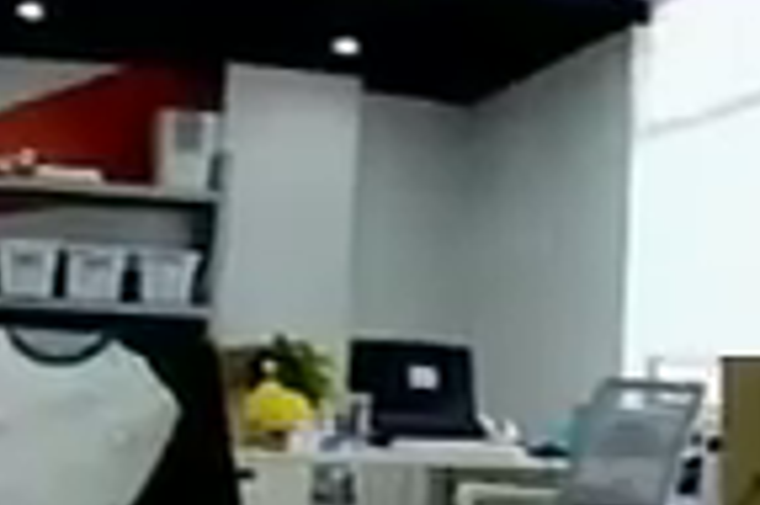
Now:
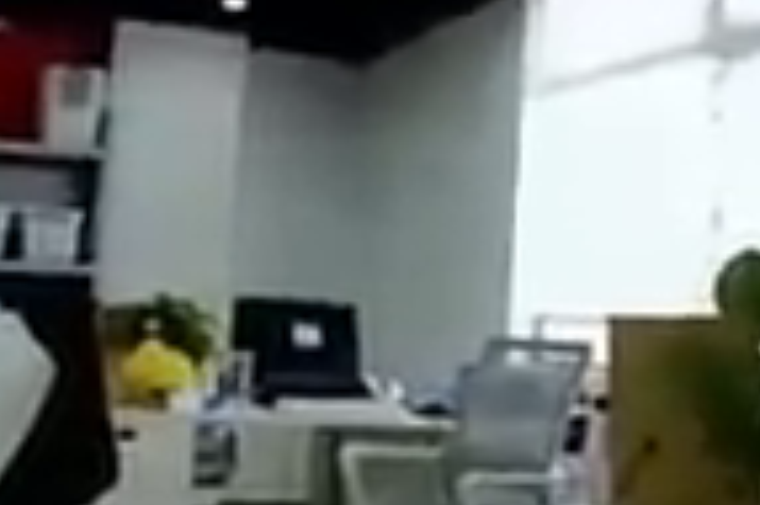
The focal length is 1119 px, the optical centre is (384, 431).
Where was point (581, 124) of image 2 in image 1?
[691, 165]
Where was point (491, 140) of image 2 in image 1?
[601, 183]
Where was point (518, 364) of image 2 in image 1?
[631, 405]
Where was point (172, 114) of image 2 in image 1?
[286, 157]
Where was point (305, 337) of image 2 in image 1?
[421, 378]
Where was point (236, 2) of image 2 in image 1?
[347, 46]
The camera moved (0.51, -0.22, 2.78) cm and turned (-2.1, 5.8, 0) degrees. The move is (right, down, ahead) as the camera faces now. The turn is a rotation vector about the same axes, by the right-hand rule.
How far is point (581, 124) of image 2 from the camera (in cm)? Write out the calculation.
In image 1: (691, 165)
Lens distortion: too large to triangulate
Depth by eye ≈ 396.3 cm
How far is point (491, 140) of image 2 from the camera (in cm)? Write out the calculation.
In image 1: (601, 183)
Lens distortion: small
With the camera's turn undone = (601, 183) rotated by (2.1, -5.8, 0) degrees = (487, 143)
Disparity in x = 487 − 491 = -4 px, too small to triangulate
Depth by eye ≈ 446.7 cm
